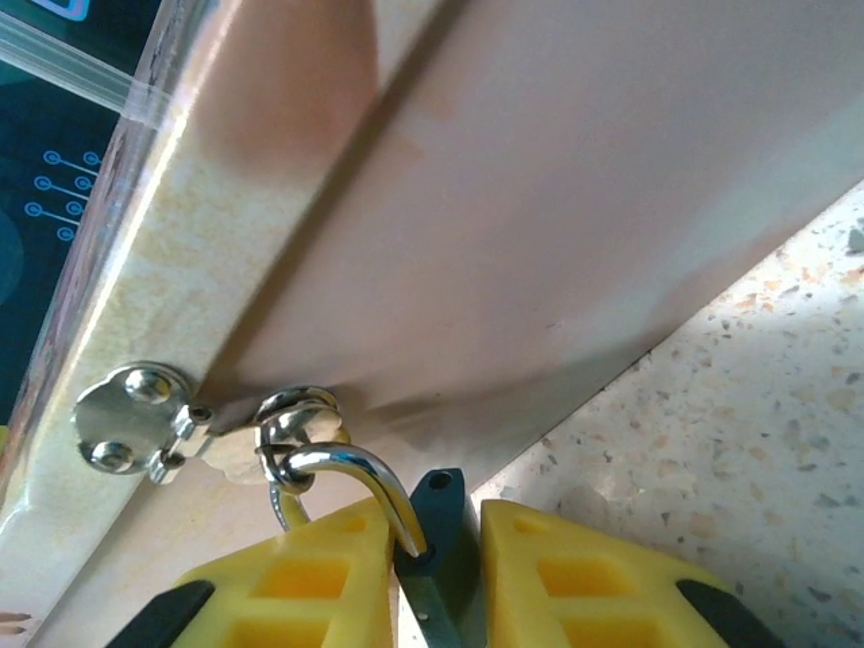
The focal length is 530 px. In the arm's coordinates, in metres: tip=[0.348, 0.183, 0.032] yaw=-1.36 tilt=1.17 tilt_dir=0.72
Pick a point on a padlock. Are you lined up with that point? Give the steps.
Padlock: at (442, 583)
Spot straight below the gripper: (441, 525)
Error right in the picture: about 0.006 m
Error up in the picture: about -0.009 m
Picture right, in the arm's axes = (cos(yaw), sin(yaw)) = (cos(-1.36), sin(-1.36)) = (0.209, -0.978)
Picture up, in the arm's axes = (-sin(yaw), cos(yaw)) = (0.978, 0.209)
Move = error right * picture right + error up * picture up = 0.006 * (0.209, -0.978) + (-0.009) * (0.978, 0.209) = (-0.008, -0.008) m
Goal = tip + move = (0.348, 0.183) + (-0.008, -0.008) = (0.340, 0.175) m
Distance to move = sqrt((-0.008)^2 + (-0.008)^2) = 0.011 m
Lined up (within 0.02 m)? 0.011 < 0.02, so yes
